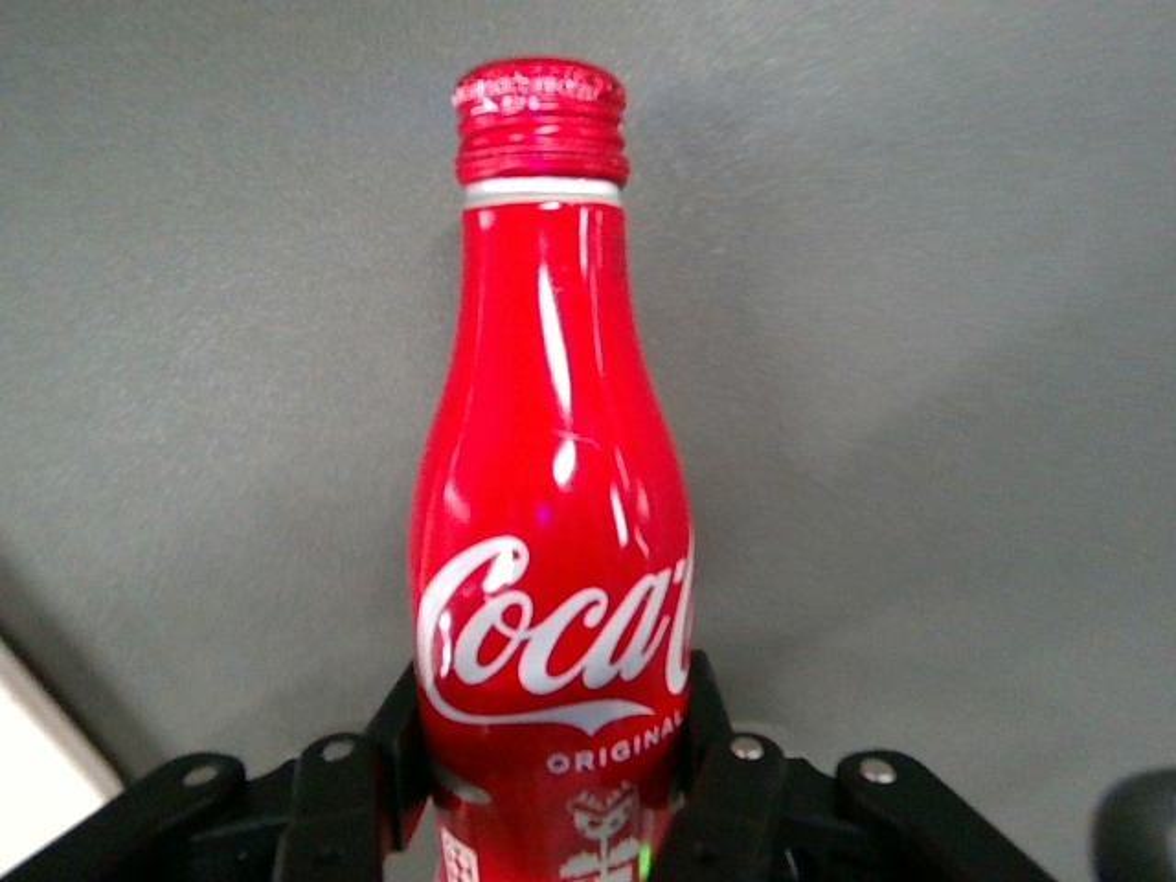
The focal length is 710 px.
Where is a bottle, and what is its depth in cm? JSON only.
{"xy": [554, 541], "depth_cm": 10.3}
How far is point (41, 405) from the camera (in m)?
0.172
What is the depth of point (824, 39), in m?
0.156
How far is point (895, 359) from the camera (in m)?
0.169
